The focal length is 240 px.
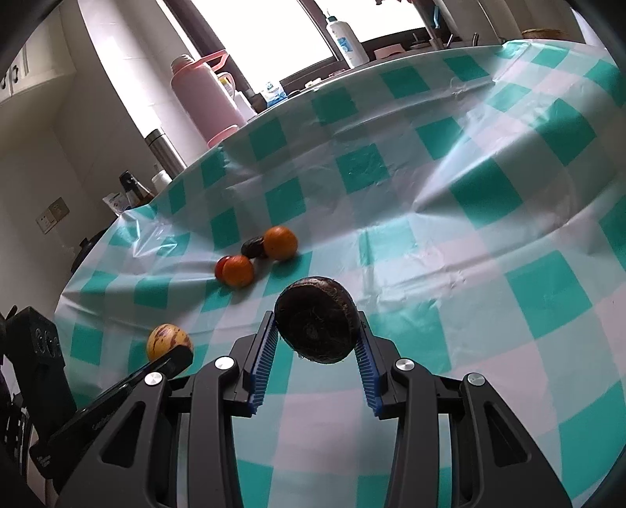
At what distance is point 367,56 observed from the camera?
66.0cm

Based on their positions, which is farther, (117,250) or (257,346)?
(117,250)

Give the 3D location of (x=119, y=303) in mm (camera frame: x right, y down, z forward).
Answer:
(-294, 66, 272)

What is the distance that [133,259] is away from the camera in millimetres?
327

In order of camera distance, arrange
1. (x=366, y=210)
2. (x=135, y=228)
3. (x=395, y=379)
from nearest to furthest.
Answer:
(x=395, y=379)
(x=366, y=210)
(x=135, y=228)

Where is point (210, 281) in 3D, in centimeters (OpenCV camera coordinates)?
(-15.0, 3.2, 32.6)

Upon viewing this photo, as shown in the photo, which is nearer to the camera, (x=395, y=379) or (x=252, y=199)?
(x=395, y=379)

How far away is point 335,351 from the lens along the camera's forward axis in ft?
0.339

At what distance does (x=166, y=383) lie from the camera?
6.3 cm

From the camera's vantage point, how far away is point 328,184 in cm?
29.5

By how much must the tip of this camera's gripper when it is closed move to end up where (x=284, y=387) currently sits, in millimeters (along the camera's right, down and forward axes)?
(-23, 57, 30)

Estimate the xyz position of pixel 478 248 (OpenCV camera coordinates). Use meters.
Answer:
(0.133, -0.009, 0.162)

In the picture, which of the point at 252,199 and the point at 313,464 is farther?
the point at 252,199

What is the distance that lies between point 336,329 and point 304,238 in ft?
0.662

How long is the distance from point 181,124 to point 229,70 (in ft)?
1.180

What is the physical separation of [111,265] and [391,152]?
0.463 m

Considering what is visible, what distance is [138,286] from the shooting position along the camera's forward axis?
0.287 m

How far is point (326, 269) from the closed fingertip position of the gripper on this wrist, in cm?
11.6

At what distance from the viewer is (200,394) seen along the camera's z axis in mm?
59

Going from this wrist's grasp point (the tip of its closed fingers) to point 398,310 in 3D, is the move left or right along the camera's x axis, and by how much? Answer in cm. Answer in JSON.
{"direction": "right", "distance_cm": 6.0}

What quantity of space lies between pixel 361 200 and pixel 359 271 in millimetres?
100

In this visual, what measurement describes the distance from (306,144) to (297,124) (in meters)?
0.040

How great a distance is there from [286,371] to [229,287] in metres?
0.180

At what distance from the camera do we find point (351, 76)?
0.279m

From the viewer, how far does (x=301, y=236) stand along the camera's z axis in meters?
0.298

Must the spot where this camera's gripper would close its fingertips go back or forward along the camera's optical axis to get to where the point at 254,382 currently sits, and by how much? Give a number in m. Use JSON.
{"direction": "back", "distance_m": 0.058}

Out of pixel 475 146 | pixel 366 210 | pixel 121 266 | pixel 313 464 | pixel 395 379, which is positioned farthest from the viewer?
pixel 121 266
